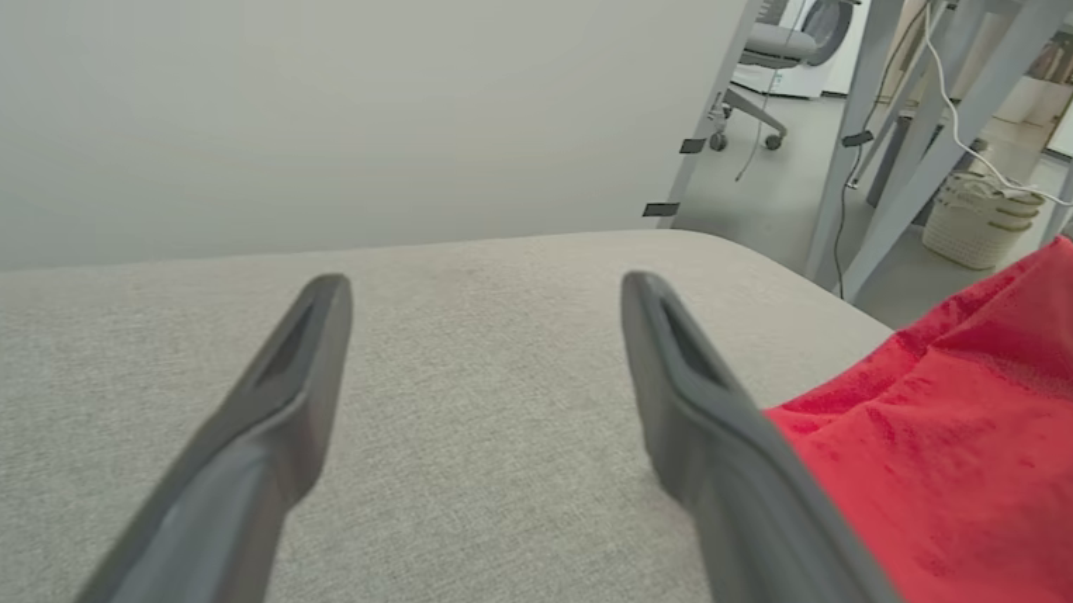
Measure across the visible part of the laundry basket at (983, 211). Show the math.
Physical size: about 21.6 cm
Endpoints: (960, 265), (997, 181)
Size in pixels = sqrt((997 - 960)^2 + (265 - 181)^2) = 92 px
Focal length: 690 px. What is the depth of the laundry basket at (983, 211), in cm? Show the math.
Depth = focal length * physical size / size in pixels = 690 * 21.6 / 92 = 162.0 cm
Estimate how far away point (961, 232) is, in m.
1.684
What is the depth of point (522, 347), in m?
0.389
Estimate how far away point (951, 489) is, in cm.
30.8
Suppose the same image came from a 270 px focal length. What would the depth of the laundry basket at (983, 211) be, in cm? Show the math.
Depth = focal length * physical size / size in pixels = 270 * 21.6 / 92 = 63.4 cm
